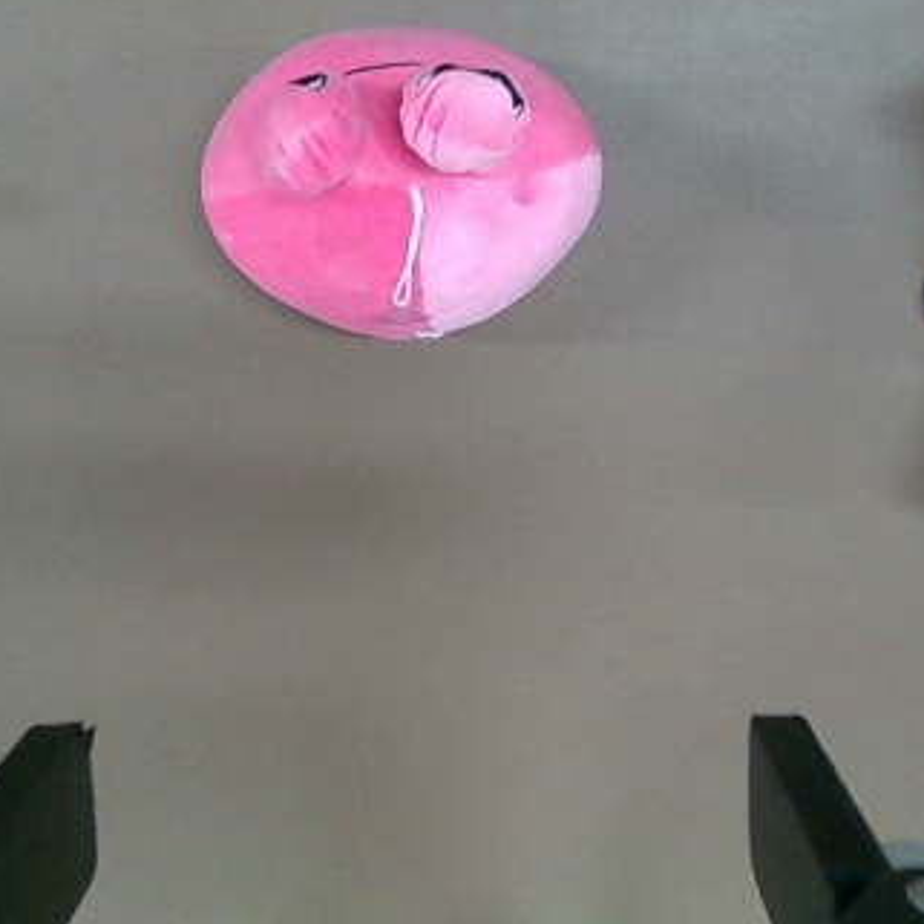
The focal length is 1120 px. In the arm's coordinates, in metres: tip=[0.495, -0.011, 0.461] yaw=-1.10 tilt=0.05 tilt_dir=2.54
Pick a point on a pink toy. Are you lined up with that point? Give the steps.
Pink toy: at (395, 177)
Where the gripper would land: (508, 321)
Error right in the picture ≈ -0.042 m
Error up in the picture ≈ 0.082 m
Picture right, in the arm's axes = (cos(yaw), sin(yaw)) = (cos(-1.10), sin(-1.10)) = (0.454, -0.891)
Picture up, in the arm's axes = (-sin(yaw), cos(yaw)) = (0.891, 0.454)
Move = error right × picture right + error up × picture up = -0.042 × (0.454, -0.891) + 0.082 × (0.891, 0.454) = (0.054, 0.075) m
New position = tip + move = (0.495, -0.011) + (0.054, 0.075) = (0.549, 0.064) m
Length of the move = √(0.054² + 0.075²) = 0.092 m
Lined up (within 0.02 m)? 0.092 ≥ 0.02, so no
